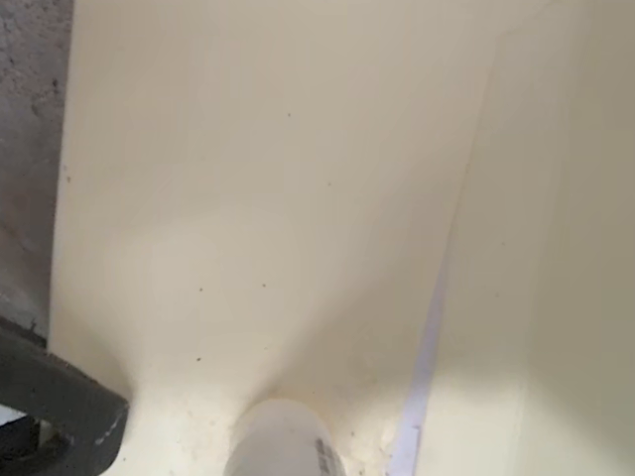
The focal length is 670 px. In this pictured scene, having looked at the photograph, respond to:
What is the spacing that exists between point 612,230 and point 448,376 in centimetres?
4.8

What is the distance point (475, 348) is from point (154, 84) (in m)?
0.094

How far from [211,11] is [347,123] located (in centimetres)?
4.0

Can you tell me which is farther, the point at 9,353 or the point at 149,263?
the point at 149,263

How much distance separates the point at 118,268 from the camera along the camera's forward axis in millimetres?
156

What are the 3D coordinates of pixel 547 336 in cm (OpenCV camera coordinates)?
(5.1, 2.1, 15.6)

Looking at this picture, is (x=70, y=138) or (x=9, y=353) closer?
(x=9, y=353)

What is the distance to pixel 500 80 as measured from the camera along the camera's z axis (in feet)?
0.497

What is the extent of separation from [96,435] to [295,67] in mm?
88

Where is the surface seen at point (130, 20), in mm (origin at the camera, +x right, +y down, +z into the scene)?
(-44, -47, 151)

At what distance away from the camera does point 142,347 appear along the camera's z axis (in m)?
0.157

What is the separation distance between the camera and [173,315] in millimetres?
157

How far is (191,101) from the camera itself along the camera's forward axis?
152mm

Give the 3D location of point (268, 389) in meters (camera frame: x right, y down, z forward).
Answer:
(-0.012, 0.033, 0.158)

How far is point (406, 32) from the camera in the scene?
0.151m

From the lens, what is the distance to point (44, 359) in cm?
13.0

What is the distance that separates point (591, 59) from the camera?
0.151m

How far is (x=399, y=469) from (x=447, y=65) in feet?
0.287

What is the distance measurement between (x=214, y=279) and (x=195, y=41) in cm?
5.2

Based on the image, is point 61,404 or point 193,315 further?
point 193,315

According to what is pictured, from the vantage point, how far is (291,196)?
0.154 metres
